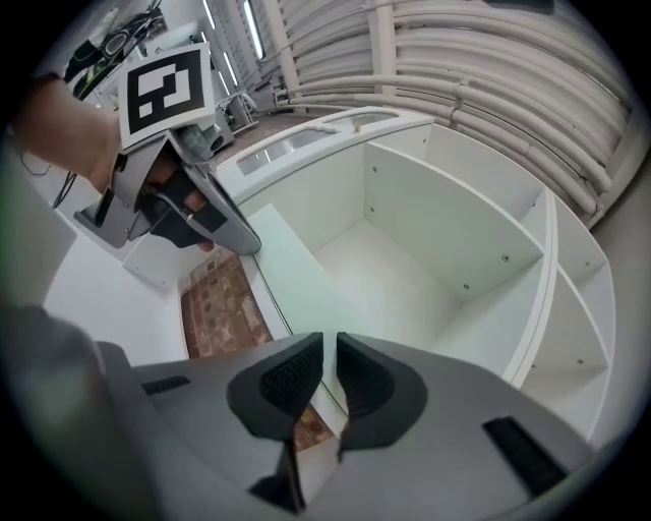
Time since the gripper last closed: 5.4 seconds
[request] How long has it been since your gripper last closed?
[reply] It has been 5.4 seconds since my gripper last closed.
[request] I want to know how far the shelf @ (392, 270) is from the camera. Answer in cm.
[reply] About 38.5 cm.
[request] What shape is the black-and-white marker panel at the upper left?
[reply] Roughly square
[request] Which is closer: the spot at (420, 266), the spot at (228, 237)?
[reply] The spot at (228, 237).
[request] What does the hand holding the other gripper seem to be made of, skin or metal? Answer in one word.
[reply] Skin
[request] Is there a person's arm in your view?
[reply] Yes, a person's arm is visible at the upper left.
[request] What depth does the camera see the spot at (232, 189) at in cm?
[reply] About 23.8 cm.
